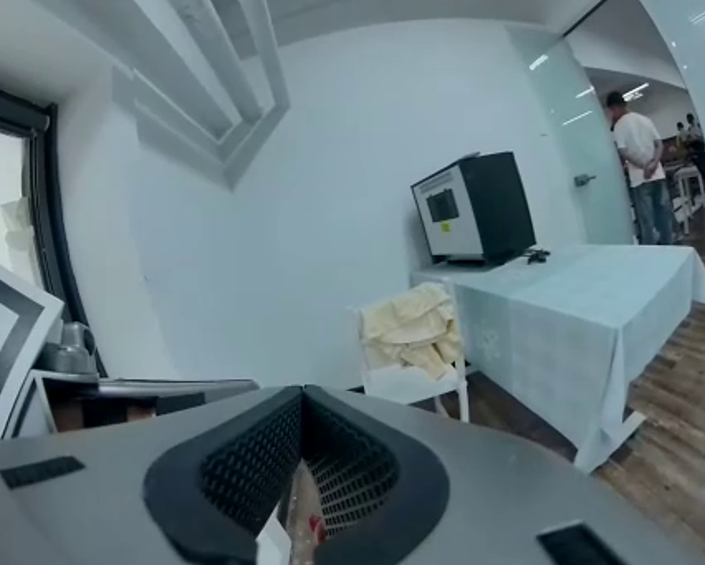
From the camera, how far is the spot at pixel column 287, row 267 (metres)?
Maybe 1.500 meters.

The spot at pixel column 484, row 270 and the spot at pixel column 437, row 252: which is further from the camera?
The more distant is the spot at pixel column 437, row 252.

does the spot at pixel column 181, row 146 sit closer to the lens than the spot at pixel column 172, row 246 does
no

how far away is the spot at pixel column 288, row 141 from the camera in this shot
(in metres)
Roughly 1.401 meters from the viewpoint.

